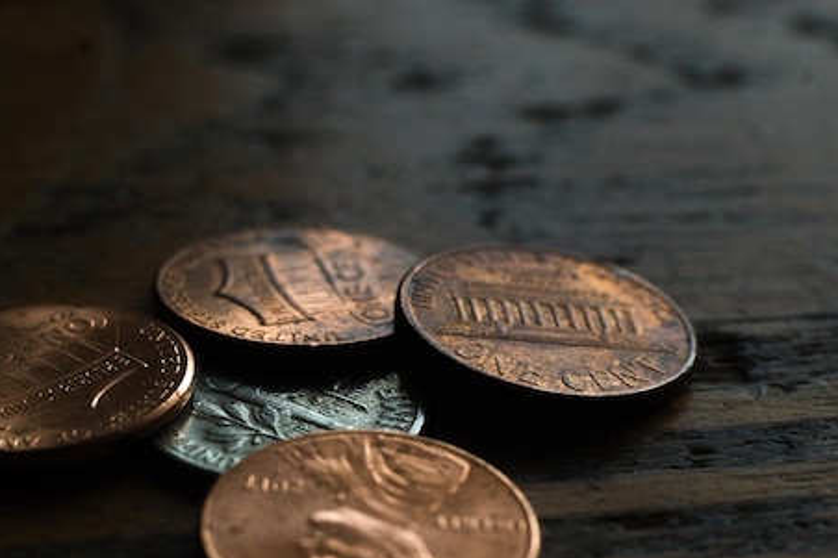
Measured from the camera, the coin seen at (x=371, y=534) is 9.7 cm away.
